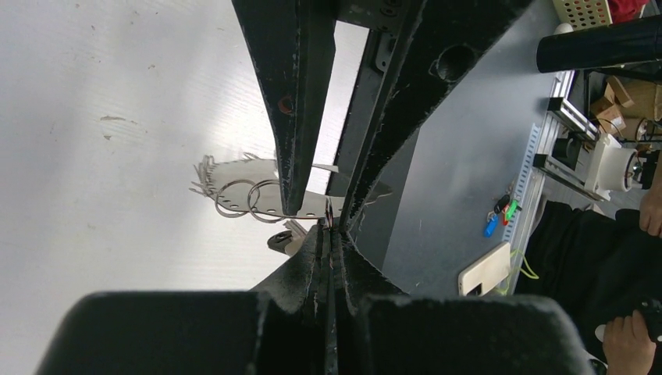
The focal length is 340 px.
**What distance is there between point (363, 196) and the phone near (488, 270)? Tell me briefly.**
About 0.652 m.

**What distance separates the phone near (488, 270) from the camera? Tell me briefly.**
It's roughly 0.677 m from the lens.

**What is the depth value of point (521, 102)? Tell me briefly.**
Looks like 0.660 m.

